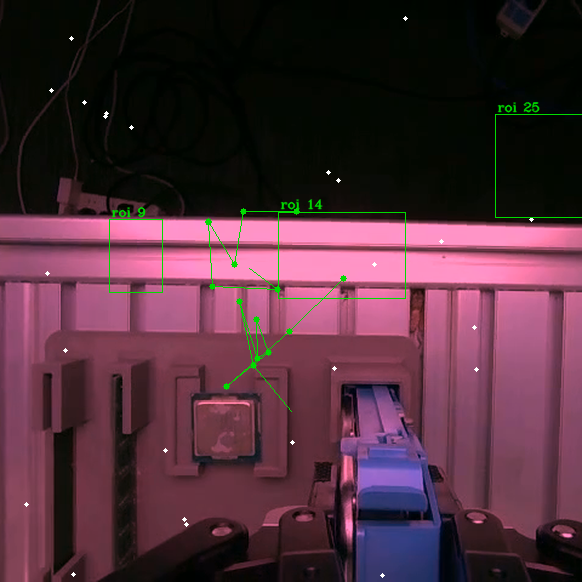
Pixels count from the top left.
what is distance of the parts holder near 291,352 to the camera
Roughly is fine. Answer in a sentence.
The depth of the parts holder near 291,352 is 26 centimetres.
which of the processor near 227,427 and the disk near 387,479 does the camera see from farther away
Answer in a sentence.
Of the pair the processor near 227,427 and the disk near 387,479, the one farther out is the processor.
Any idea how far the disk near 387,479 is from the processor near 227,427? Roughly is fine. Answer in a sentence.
The processor near 227,427 lies at a distance from the disk near 387,479 of about 15 centimetres.
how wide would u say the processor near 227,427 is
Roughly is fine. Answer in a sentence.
The processor near 227,427 is approximately 4 centimetres in width.
